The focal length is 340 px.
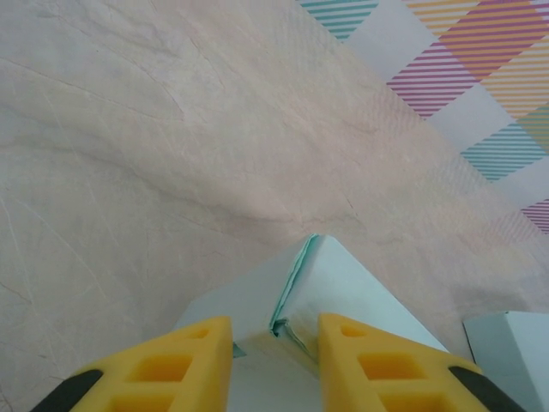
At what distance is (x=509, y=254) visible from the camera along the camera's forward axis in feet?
1.52

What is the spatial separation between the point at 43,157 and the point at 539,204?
712mm

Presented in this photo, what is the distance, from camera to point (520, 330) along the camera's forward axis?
29.4 centimetres

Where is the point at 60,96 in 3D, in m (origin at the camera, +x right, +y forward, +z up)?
(-0.120, 0.191, 0.063)

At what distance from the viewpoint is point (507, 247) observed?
46.8 centimetres

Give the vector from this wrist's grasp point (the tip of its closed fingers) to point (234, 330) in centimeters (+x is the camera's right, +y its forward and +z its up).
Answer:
(-1.2, 1.1, -0.3)

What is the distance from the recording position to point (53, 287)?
0.493ft

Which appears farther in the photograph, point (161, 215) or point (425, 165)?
point (425, 165)

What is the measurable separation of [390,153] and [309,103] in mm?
121

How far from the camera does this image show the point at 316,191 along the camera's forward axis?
0.28 meters

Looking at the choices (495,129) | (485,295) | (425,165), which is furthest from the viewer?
(495,129)

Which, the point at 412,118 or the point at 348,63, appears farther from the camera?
the point at 412,118

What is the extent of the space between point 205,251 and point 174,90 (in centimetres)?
12.2

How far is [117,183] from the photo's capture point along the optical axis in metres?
0.19

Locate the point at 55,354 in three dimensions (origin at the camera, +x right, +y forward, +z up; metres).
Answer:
(-0.090, 0.141, -0.062)

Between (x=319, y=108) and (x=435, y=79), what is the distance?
0.23m

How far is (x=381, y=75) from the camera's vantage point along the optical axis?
48.1cm

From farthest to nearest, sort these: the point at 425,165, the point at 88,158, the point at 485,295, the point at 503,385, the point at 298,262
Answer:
the point at 425,165 → the point at 485,295 → the point at 503,385 → the point at 88,158 → the point at 298,262

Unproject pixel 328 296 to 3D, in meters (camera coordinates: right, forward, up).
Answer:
(0.018, 0.100, -0.027)

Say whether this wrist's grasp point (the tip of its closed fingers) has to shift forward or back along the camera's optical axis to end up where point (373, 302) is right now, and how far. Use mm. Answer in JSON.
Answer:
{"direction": "forward", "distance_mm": 18}

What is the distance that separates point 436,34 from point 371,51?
3.16 inches

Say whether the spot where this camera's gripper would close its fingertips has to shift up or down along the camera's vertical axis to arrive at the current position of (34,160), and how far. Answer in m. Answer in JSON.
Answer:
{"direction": "up", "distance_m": 0.059}

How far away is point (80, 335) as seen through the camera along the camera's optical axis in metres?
0.15

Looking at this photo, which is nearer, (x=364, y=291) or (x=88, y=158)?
(x=364, y=291)

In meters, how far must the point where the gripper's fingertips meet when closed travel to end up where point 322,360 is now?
0.02

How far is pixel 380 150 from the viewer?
1.243ft

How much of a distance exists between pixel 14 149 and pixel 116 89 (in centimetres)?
7.3
